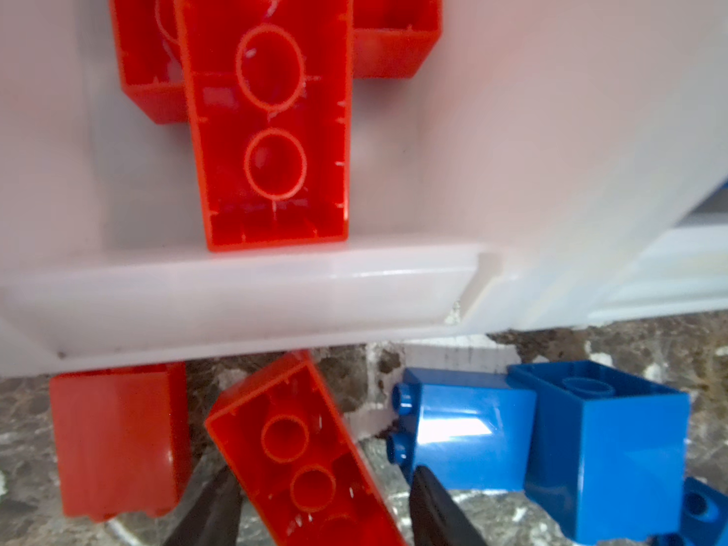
To list the red lego at (277, 430) ahead of the blue lego at (609, 434) when naming things across the image from one edge to the other, which edge, left or right, do you begin at?
[1] left [2] right
-> 1
Which of the two gets the larger horizontal pixel coordinate, the red lego at (277, 430) or the blue lego at (609, 434)?
[1] the blue lego [2] the red lego
-> 1
